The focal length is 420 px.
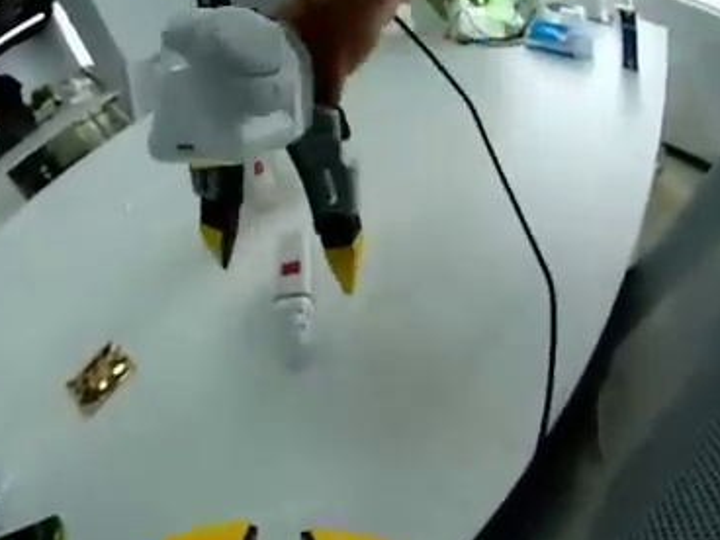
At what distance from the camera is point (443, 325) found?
0.937 feet

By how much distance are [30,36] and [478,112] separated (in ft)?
20.267

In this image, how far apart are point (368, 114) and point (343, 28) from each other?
0.414 metres

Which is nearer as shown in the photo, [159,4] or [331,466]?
[331,466]

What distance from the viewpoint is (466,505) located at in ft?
0.629

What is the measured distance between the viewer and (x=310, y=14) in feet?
0.618

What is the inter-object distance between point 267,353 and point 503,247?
0.684 feet

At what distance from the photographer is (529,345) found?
0.260 m

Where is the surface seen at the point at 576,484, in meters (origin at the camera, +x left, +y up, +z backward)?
(-0.128, -0.107, -0.187)

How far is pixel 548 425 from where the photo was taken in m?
0.217

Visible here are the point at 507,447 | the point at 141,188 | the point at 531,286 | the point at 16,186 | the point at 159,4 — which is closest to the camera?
the point at 507,447

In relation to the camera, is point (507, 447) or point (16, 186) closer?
point (507, 447)

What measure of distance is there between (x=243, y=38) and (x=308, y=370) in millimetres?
210

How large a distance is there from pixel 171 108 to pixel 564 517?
0.277m

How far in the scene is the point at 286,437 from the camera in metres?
0.240

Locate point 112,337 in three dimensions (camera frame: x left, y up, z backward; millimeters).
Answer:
(235, -59, -343)

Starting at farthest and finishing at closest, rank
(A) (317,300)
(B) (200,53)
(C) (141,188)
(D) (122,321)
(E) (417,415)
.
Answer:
(C) (141,188) > (D) (122,321) > (A) (317,300) > (E) (417,415) > (B) (200,53)

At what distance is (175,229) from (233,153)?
0.336 metres

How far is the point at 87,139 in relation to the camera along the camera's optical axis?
3.525 m

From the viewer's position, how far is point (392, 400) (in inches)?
9.81

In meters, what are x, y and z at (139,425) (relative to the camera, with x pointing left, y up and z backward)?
(0.162, -0.114, -0.261)

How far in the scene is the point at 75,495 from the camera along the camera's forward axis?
219mm

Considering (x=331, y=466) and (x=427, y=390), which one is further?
(x=427, y=390)
